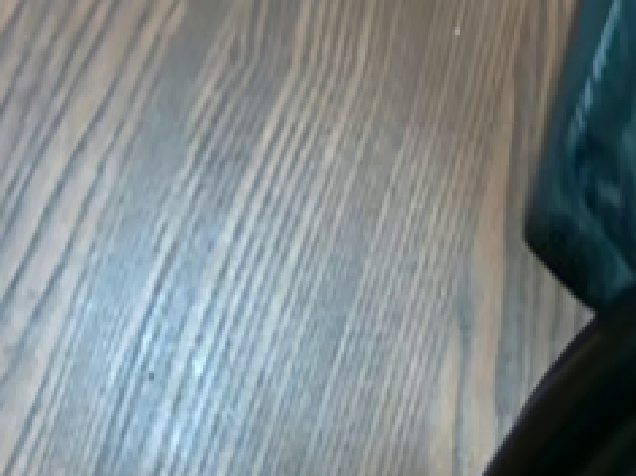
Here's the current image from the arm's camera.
Estimate the distance between the camera and the surface at (512, 104). In m, please.
=> around 0.290 meters
Estimate the camera's range to the surface at (550, 344). In m, please.
=> around 0.271 meters
For this image, determine the depth of the surface at (377, 469). In m, please.
=> around 0.263 meters
If I'm looking through this camera, how far away is the surface at (339, 71)? In m, please.
=> around 0.293 meters
Which is closer to the camera if you compare the surface at (610, 471) and the surface at (215, 312)?
=> the surface at (610, 471)
how far the surface at (550, 344) from the surface at (377, 469)
In m, please.
=> around 0.066 meters
